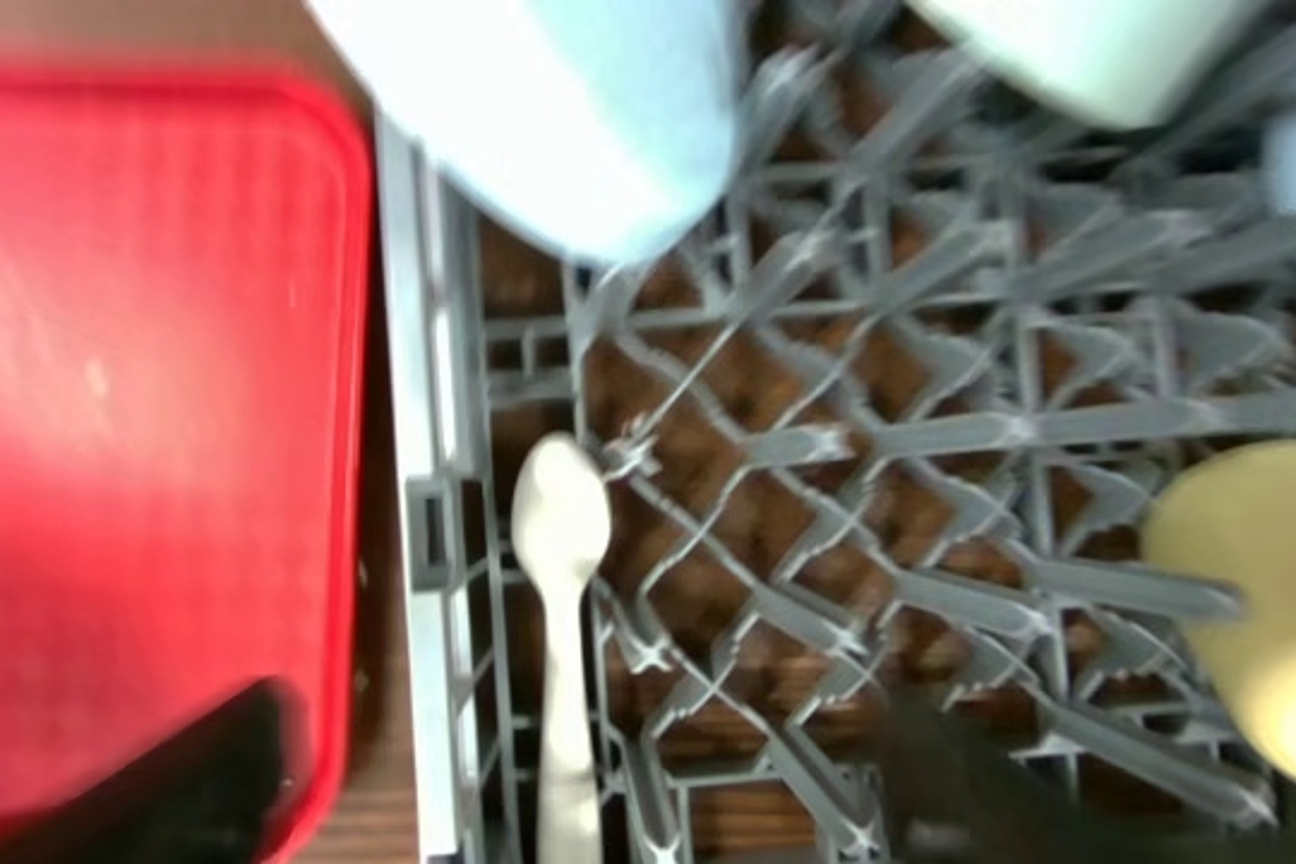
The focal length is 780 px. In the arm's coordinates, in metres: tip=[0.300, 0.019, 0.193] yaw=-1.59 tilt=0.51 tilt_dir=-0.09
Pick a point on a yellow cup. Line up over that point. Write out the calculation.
Yellow cup: at (1258, 610)
Going straight down, the gripper lands at: (559, 572)
Offset right in the picture ≈ 0.189 m
Offset up in the picture ≈ -0.003 m
Picture right, in the arm's axes = (cos(yaw), sin(yaw)) = (cos(-1.59), sin(-1.59)) = (-0.019, -1.000)
Picture up, in the arm's axes = (-sin(yaw), cos(yaw)) = (1.000, -0.019)
Move = offset right × picture right + offset up × picture up = 0.189 × (-0.019, -1.000) + (-0.003) × (1.000, -0.019) = (-0.007, -0.189) m
Target = tip + move = (0.300, 0.019) + (-0.007, -0.189) = (0.293, -0.170) m
Distance to move = √((-0.007)² + (-0.189)²) = 0.189 m
Lined up before the move (within 0.02 m)? 0.189 ≥ 0.02, so no
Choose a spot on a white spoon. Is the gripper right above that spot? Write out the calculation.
White spoon: at (567, 627)
Going straight down, the gripper lands at: (559, 572)
Offset right in the picture ≈ 0.003 m
Offset up in the picture ≈ -0.019 m
Picture right, in the arm's axes = (cos(yaw), sin(yaw)) = (cos(-1.59), sin(-1.59)) = (-0.019, -1.000)
Picture up, in the arm's axes = (-sin(yaw), cos(yaw)) = (1.000, -0.019)
Move = offset right × picture right + offset up × picture up = 0.003 × (-0.019, -1.000) + (-0.019) × (1.000, -0.019) = (-0.019, -0.003) m
Target = tip + move = (0.300, 0.019) + (-0.019, -0.003) = (0.281, 0.016) m
Distance to move = √((-0.019)² + (-0.003)²) = 0.019 m
Lined up (within 0.02 m)? 0.019 < 0.02, so yes
